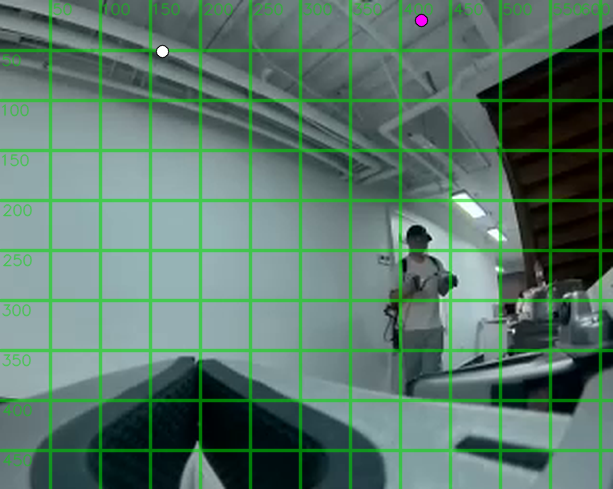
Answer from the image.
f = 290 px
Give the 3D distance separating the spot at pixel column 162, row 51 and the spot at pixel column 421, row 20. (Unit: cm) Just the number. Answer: 173
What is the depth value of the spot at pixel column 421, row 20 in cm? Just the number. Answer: 175
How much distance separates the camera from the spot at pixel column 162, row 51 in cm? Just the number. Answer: 122
